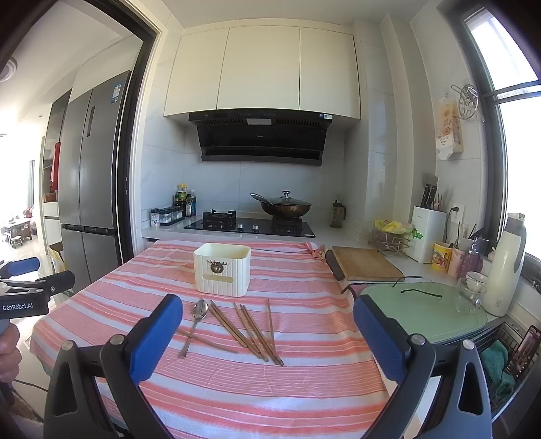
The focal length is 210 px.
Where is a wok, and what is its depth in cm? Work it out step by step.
Position in the image: (286, 208)
Endpoints: (261, 205), (310, 205)
Span in pixels = 310 - 261 = 49 px
Physical span ≈ 29.5 cm
Distance = focal length · physical span / span in pixels = 210 · 29.5 / 49 = 126.4 cm
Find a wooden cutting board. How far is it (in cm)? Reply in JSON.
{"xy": [359, 264], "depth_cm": 69.1}
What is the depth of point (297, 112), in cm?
106.3
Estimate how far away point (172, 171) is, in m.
1.370
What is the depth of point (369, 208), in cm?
103.6
